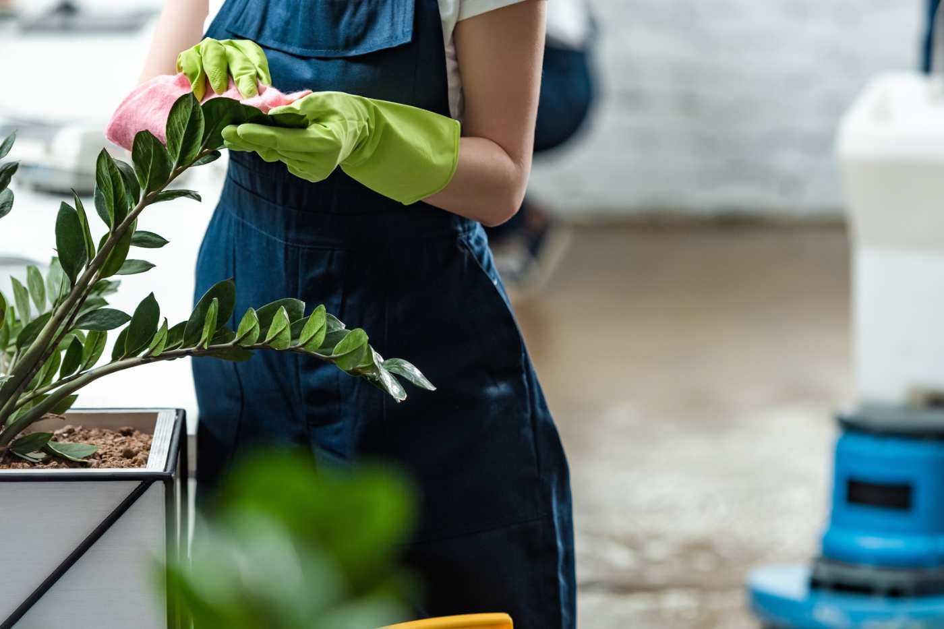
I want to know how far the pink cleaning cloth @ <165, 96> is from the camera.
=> 2.006 m
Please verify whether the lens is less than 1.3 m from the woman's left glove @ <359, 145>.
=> no
